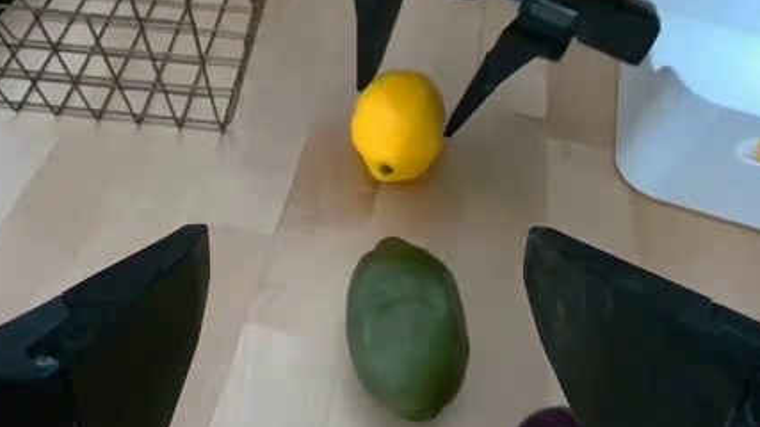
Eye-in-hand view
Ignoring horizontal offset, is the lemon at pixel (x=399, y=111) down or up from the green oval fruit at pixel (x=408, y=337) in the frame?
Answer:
up
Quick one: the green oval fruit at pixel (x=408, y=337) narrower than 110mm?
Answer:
yes
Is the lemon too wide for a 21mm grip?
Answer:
yes
